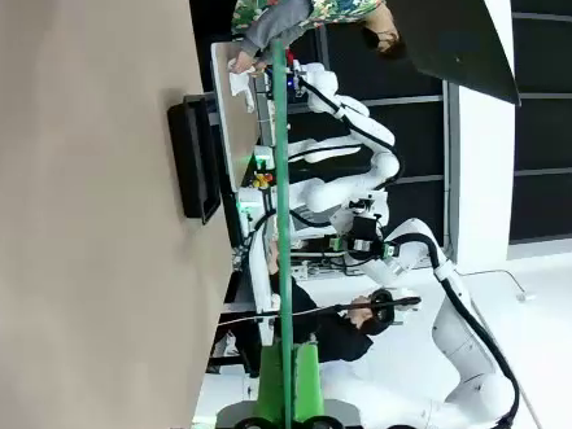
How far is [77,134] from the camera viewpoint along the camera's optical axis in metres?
0.363

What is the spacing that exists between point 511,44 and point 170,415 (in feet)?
15.694

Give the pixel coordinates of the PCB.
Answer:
(283, 135)

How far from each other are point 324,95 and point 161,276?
1444 mm

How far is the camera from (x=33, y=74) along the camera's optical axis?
0.973ft

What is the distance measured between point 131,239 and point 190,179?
0.214 m

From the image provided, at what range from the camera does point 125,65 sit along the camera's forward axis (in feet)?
1.590

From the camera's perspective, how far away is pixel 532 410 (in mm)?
2781

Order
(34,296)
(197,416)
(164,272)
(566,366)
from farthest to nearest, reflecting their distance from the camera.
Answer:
(566,366), (197,416), (164,272), (34,296)

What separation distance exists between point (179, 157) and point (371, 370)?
131.86 inches

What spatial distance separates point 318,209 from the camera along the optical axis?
1913 mm

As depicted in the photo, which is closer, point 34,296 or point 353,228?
point 34,296

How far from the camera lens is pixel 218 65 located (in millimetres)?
1706

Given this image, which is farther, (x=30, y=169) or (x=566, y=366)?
(x=566, y=366)

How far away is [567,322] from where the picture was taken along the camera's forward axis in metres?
3.695

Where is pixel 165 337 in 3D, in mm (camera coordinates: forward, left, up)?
(529, 143, -144)

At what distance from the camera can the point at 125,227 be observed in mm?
450

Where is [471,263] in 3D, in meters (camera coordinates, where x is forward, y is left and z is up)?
(4.885, -2.047, -0.525)
